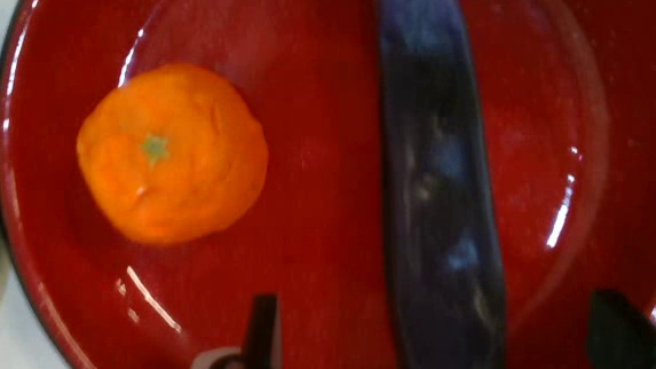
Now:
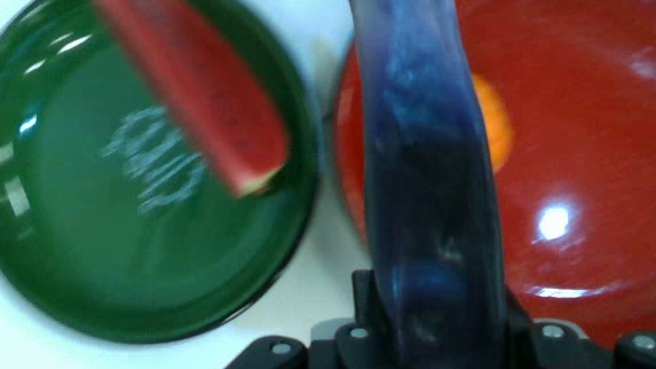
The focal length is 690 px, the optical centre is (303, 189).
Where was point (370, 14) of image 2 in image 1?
moved
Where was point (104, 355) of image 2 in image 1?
out of view
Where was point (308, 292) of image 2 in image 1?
out of view
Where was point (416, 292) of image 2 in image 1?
moved
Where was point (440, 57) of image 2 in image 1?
moved
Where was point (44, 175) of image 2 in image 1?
out of view
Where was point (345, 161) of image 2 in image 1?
[13, 218]
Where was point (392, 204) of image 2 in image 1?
moved
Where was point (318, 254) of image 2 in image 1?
[12, 344]
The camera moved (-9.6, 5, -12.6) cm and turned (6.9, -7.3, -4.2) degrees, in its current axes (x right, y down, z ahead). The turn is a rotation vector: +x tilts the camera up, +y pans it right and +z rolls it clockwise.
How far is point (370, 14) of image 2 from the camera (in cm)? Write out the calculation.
Match in image 1: it moved, so can't triangulate
Depth: about 16.5 cm
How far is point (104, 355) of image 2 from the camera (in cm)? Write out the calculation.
Match in image 1: out of view, so can't triangulate
Depth: about 43.2 cm
